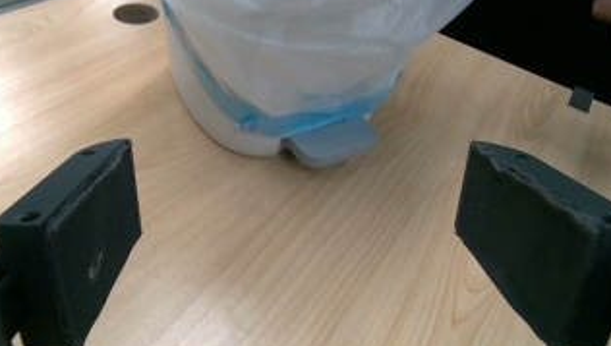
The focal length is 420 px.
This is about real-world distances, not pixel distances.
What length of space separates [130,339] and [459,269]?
0.700 ft

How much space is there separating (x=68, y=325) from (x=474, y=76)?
0.487 metres

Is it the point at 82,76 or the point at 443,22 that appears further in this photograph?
the point at 82,76

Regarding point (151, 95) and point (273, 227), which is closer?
point (273, 227)

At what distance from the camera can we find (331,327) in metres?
0.247

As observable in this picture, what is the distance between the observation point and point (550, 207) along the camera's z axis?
0.257 ft

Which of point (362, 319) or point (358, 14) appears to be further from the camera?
point (362, 319)

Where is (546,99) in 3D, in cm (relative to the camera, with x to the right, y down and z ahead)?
(25.8, -7.9, 47.1)

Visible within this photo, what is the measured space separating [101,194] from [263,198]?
0.733 feet

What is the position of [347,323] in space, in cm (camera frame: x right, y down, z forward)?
(2.4, 8.9, 25.1)

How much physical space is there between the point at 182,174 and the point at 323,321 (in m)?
0.144

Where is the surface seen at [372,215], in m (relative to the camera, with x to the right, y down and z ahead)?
(0.048, 0.031, 0.312)

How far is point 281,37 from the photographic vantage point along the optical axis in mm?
225

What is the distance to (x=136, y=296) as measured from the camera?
0.775 feet

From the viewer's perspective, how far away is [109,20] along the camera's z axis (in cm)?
43.0

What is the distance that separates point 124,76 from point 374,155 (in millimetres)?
235

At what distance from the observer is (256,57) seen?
23.6 centimetres

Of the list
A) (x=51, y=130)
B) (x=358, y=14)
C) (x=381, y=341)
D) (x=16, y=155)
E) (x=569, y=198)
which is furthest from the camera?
(x=51, y=130)

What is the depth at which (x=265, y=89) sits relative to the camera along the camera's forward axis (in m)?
0.259

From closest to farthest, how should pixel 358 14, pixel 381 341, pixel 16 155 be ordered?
1. pixel 358 14
2. pixel 381 341
3. pixel 16 155

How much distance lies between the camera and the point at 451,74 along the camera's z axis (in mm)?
473

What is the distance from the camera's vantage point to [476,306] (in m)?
0.276
